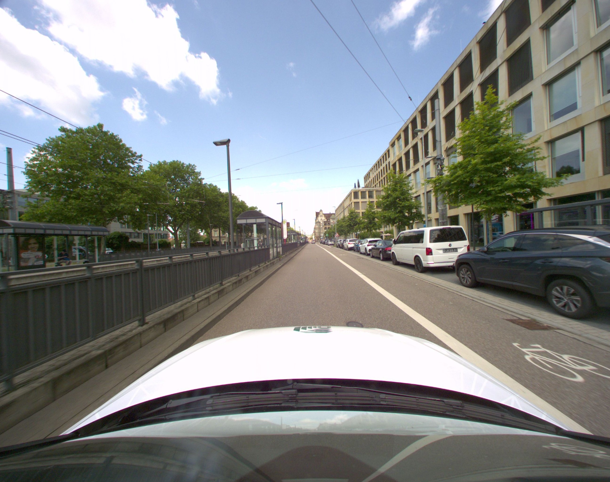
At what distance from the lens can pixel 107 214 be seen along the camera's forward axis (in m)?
27.3

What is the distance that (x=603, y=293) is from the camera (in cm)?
372

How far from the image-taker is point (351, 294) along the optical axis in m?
6.44

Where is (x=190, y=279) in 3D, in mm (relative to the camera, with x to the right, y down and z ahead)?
(-2462, 815, 4714)

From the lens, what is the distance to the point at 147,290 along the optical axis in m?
3.41

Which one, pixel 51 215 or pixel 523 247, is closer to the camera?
pixel 523 247

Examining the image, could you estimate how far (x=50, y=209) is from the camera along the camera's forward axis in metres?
22.8

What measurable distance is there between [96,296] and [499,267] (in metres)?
7.84

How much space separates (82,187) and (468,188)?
37080 mm

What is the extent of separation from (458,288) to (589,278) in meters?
3.06

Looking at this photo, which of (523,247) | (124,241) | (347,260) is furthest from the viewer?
(124,241)

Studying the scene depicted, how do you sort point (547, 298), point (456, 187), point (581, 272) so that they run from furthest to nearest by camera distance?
point (456, 187), point (547, 298), point (581, 272)

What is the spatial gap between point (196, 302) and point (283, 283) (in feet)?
13.1

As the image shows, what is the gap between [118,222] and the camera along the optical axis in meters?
32.5

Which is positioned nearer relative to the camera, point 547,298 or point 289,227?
point 547,298

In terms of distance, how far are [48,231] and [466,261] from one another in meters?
21.4

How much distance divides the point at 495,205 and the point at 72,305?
14.5 metres

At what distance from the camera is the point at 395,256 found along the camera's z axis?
12787 mm

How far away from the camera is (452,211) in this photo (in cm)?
2490

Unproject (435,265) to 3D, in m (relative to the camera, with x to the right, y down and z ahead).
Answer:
(5.05, 1.04, 9.15)

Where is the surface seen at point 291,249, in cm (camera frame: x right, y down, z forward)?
(-203, 113, 2637)

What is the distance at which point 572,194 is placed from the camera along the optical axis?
44.6 feet

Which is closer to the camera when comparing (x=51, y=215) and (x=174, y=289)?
(x=174, y=289)
